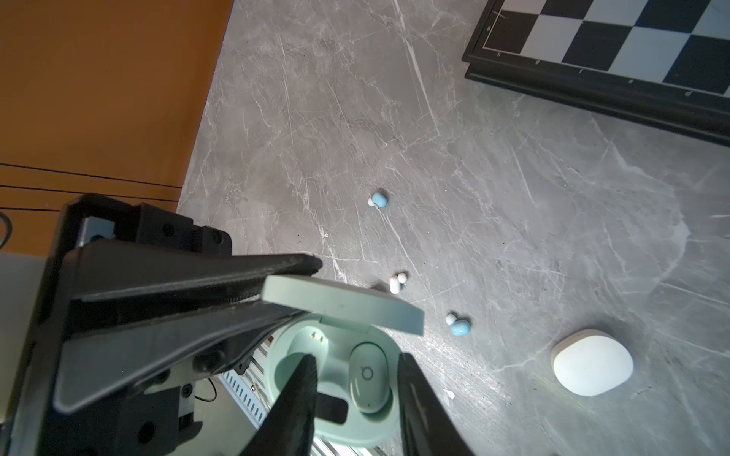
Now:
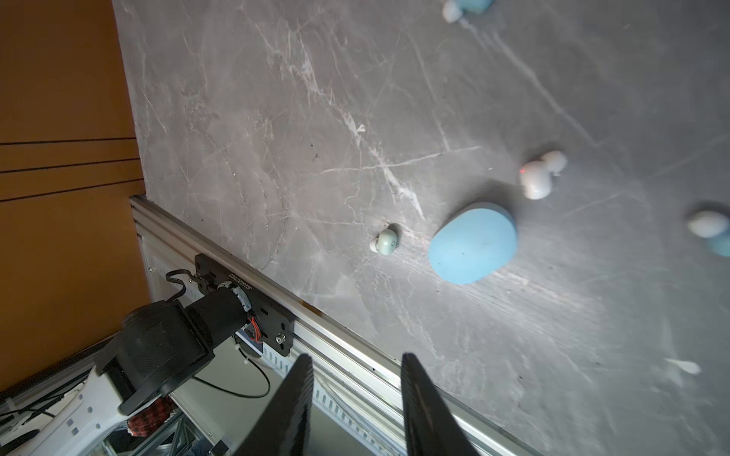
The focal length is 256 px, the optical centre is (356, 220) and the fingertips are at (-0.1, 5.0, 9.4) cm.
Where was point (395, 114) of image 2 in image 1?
[343, 234]
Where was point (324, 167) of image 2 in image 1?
[302, 249]
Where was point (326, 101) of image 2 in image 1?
[311, 215]
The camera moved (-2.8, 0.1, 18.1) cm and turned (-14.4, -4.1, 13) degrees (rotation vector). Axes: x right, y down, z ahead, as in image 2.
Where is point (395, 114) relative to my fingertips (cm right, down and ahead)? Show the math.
Match in image 1: (343, 234)
Lens distortion: small, but non-square pixels can throw off triangulation
Estimated depth ≈ 19.3 cm
Right of the camera ≈ 2.9 cm
Down from the camera ≈ -7.5 cm
From the fingertips = (right, down, depth) - fingertips = (2.9, -7.5, 19.3) - (-0.1, 5.0, 9.4) = (3.0, -12.5, 9.9) cm
If I closed now, would that point be between the fingertips? no
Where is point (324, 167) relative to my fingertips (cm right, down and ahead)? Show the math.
Match in image 1: (302, 249)
Lens distortion: small, but non-square pixels can throw off triangulation
Estimated depth ≈ 24.0 cm
Right of the camera ≈ -3.1 cm
Down from the camera ≈ -4.6 cm
From the fingertips = (right, down, depth) - fingertips = (-3.1, -4.6, 24.0) - (-0.1, 5.0, 9.4) = (-3.0, -9.6, 14.6) cm
If I closed now, would that point be between the fingertips? no
